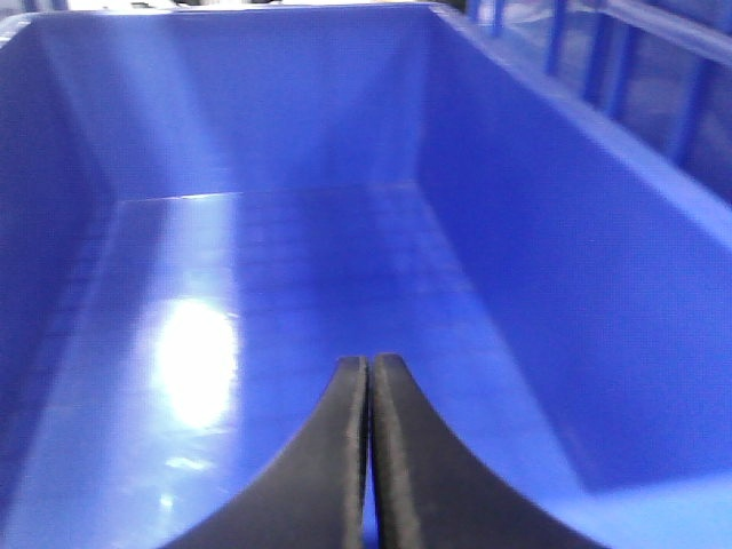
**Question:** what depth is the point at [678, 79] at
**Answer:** 45.5 centimetres

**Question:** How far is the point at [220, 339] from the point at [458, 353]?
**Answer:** 16.4 centimetres

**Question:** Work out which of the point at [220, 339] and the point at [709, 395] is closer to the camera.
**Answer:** the point at [709, 395]

